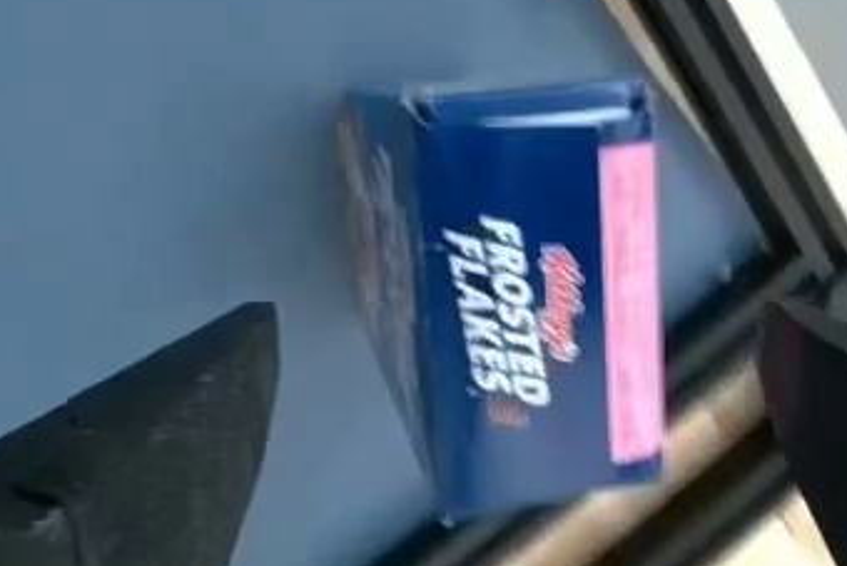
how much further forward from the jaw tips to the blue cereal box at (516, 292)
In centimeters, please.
Close to 2.4 cm.
